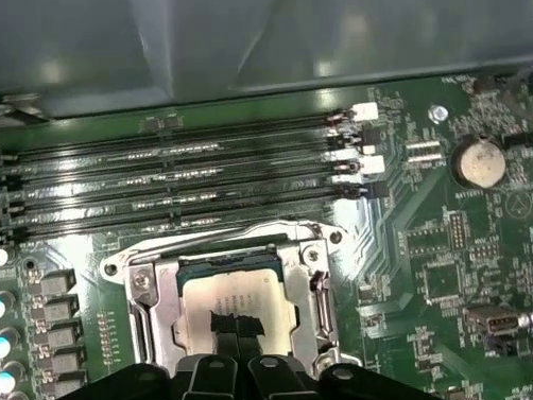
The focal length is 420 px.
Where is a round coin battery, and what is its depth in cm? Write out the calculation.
Pixel: (479, 162)
Opposite edges: (450, 158), (506, 165)
Apparent size = sqrt((506 - 450)^2 + (165 - 158)^2) = 56 px
True size ≈ 2.3 cm
Distance from the camera = focal length * true size / apparent size = 420 * 2.3 / 56 = 17.2 cm
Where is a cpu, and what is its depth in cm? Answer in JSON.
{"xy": [227, 302], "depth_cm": 16.8}
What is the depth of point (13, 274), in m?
0.170
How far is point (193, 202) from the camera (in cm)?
17.4
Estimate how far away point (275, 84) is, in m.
0.167
